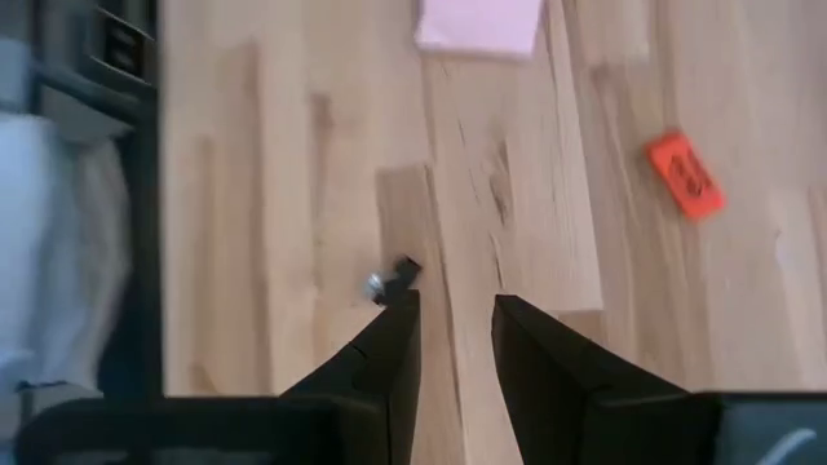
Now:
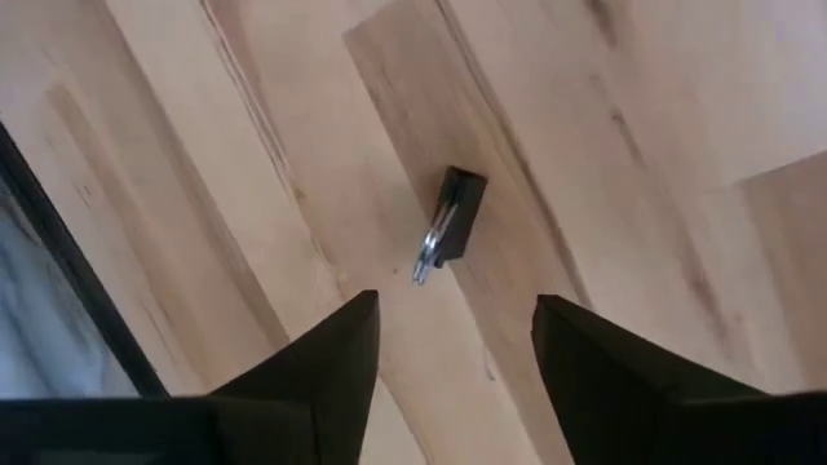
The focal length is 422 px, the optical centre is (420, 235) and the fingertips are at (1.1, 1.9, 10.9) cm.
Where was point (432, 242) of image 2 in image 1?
[374, 278]
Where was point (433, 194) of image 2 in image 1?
[391, 268]
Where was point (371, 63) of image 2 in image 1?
[384, 192]
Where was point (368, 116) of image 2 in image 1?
[373, 216]
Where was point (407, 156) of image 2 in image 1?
[385, 244]
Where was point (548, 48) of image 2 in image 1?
[473, 216]
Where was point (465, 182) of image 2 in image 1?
[409, 265]
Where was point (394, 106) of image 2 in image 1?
[388, 217]
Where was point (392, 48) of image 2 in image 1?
[398, 189]
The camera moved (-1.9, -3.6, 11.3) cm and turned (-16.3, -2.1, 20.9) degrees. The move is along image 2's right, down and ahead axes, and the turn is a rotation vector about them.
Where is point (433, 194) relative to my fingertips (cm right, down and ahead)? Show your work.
Same point in image 1: (391, 268)
Lens distortion: small
With the camera's turn undone = (391, 268) rotated by (16.3, 2.1, -20.9) degrees = (398, 155)
Parallax in y = 155 - 194 = -39 px
Pixels from centre = 155 - 235 = -80 px
Depth = (focal length * move down - pixels from centre * move ahead) / parallax = (422 * (-3.6) - (-80) * 11.3) / (-39) = (-1519.2 - (-904)) / (-39) = -615.2 / (-39) = 15.8 cm
Right of the camera = (x - centre x) * depth / focal length = (433 - 420) * 15.8 / 422 = 0.5 cm
Down from the camera = (y - centre y) * depth / focal length = (194 - 235) * 15.8 / 422 = -1.5 cm
From the fingertips = (right, down, depth) - fingertips = (0.5, -1.5, 15.8) - (1.1, 1.9, 10.9) = (-0.6, -3.4, 4.9) cm
If I closed now, would that point be between the fingertips? no
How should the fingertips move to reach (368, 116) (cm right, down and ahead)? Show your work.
Same point in image 1: (373, 216)
Lens distortion: small
With the camera's turn undone = (373, 216) rotated by (16.3, 2.1, -20.9) degrees = (360, 110)
Parallax in x = 360 - 368 = -8 px, too small to triangulate
Estimated depth: about 15.6 cm
Right of the camera = (x - centre x) * depth / focal length = (368 - 420) * 15.6 / 422 = -1.9 cm
Down from the camera = (y - centre y) * depth / focal length = (116 - 235) * 15.6 / 422 = -4.4 cm
From the fingertips = (right, down, depth) - fingertips = (-1.9, -4.4, 15.6) - (1.1, 1.9, 10.9) = (-3.0, -6.3, 4.7) cm
If I closed now, would that point be between the fingertips? no
